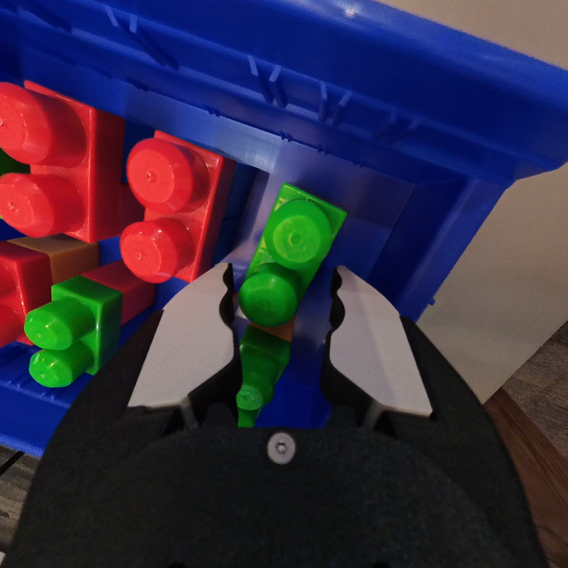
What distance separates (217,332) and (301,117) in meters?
0.10

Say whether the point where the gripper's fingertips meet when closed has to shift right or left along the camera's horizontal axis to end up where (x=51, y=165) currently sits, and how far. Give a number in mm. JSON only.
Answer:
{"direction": "left", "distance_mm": 100}

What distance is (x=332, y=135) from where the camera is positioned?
11.4 centimetres

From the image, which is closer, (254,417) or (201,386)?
(201,386)

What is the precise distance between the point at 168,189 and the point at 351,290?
84 mm

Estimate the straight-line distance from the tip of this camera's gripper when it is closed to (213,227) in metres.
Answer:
0.05

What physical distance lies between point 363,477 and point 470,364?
0.20 metres

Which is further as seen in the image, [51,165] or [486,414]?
[51,165]

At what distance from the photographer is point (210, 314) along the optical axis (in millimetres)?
89

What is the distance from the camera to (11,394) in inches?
5.96

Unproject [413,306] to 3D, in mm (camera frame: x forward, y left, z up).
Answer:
(127, -69, -12)

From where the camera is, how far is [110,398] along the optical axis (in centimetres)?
6.1

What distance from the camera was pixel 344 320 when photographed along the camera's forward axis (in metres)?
0.09

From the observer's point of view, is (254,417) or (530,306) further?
(530,306)

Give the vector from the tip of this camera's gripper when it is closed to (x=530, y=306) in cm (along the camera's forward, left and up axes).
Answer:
(2.3, -17.3, -2.5)

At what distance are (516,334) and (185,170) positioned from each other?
239 millimetres

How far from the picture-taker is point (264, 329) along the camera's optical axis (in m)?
0.15

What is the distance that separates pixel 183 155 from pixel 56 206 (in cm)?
6.7

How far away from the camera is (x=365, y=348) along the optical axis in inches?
3.04

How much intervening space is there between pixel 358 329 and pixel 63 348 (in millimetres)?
162

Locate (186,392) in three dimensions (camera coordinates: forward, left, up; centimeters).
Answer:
(6.3, 2.6, -2.9)

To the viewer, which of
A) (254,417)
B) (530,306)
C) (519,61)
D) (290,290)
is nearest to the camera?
(519,61)

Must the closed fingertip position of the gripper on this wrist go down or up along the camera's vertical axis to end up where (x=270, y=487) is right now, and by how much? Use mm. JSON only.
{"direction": "down", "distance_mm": 47}

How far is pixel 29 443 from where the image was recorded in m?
0.14

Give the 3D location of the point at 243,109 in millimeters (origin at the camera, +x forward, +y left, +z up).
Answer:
(119, 20, 87)

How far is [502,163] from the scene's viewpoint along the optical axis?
84 millimetres

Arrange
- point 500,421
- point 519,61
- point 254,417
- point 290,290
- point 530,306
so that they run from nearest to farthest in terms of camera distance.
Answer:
point 519,61
point 290,290
point 254,417
point 530,306
point 500,421
